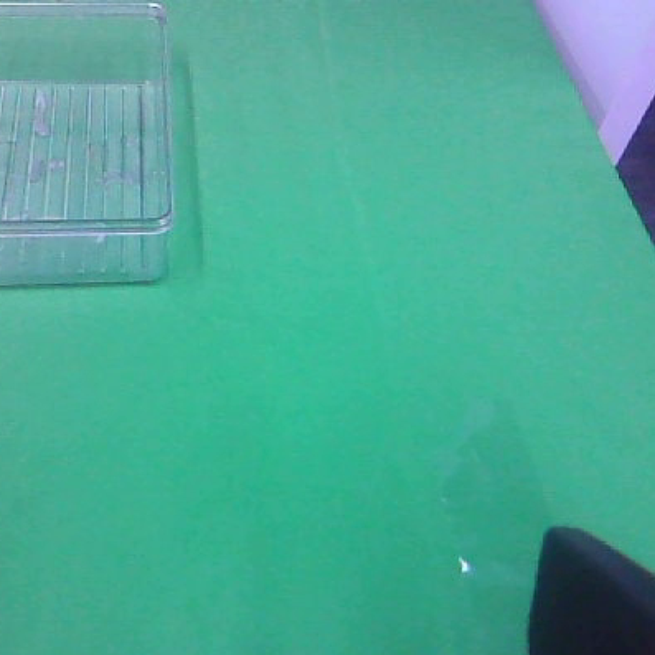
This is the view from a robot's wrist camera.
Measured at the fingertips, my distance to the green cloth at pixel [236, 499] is 0.25 meters.
